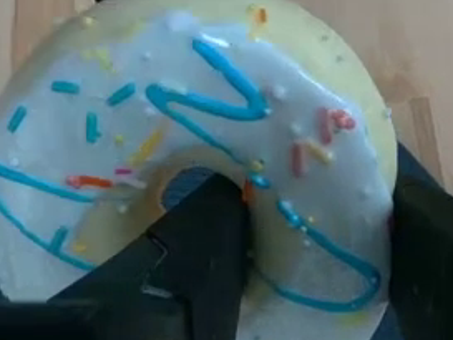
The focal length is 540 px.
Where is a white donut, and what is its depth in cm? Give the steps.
Pixel: (196, 75)
Opposite edges: (9, 86), (389, 260)
Span in pixels = sqrt((389 - 9)^2 + (260 - 86)^2) = 418 px
Actual span: about 6.9 cm
Depth = focal length * actual span / span in pixels = 540 * 6.9 / 418 = 8.9 cm
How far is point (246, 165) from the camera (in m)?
0.09
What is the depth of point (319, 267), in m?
0.09
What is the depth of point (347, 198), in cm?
8.6
